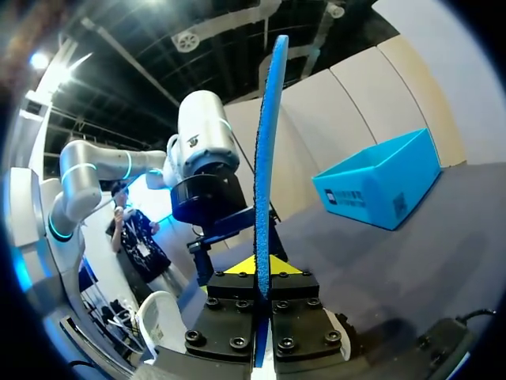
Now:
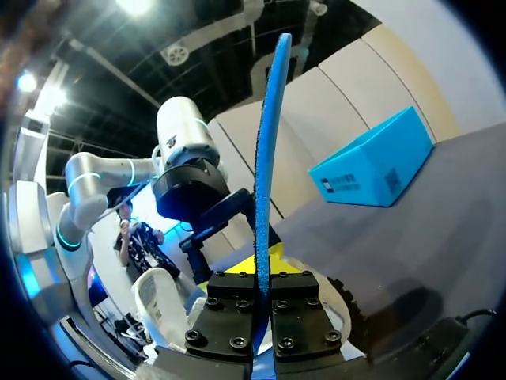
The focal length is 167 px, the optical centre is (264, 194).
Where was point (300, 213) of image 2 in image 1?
[298, 218]
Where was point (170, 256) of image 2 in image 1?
[162, 246]
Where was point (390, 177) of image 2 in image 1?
[398, 201]
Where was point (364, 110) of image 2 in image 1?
[370, 119]
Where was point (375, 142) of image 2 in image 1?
[389, 165]
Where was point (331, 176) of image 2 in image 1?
[336, 189]
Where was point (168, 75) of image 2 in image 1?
[177, 61]
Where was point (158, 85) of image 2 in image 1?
[165, 70]
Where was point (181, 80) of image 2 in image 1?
[188, 67]
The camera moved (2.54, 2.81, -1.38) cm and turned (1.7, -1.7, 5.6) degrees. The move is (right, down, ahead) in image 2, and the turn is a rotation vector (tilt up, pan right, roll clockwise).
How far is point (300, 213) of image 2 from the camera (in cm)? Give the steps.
Same point in image 1: (298, 218)
Lens distortion: small
With the camera's turn undone = (298, 218) rotated by (-1.7, 1.7, -5.6) degrees = (306, 220)
Disparity in y = 220 − 213 = 7 px, too small to triangulate
Depth ≈ 74.9 cm
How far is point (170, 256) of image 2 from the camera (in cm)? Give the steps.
Same point in image 1: (162, 246)
Lens distortion: too large to triangulate
Depth ≈ 173.4 cm
